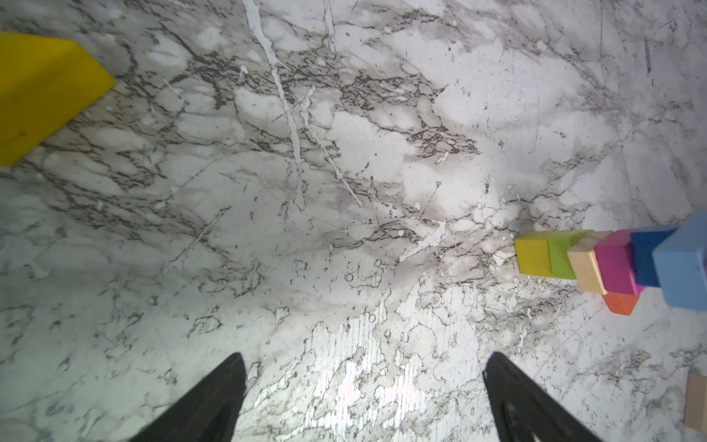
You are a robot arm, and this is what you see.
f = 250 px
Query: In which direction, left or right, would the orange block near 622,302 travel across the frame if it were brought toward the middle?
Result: left
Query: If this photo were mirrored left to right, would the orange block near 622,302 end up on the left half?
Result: yes
